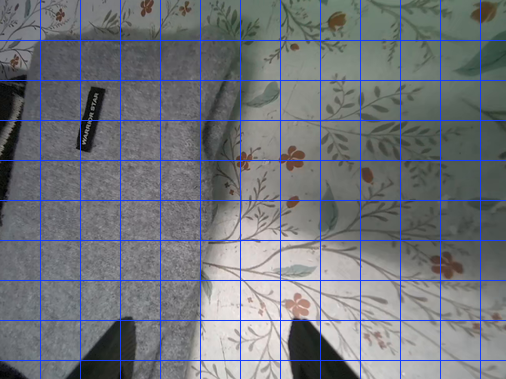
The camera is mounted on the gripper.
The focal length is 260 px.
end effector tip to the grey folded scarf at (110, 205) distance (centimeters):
14
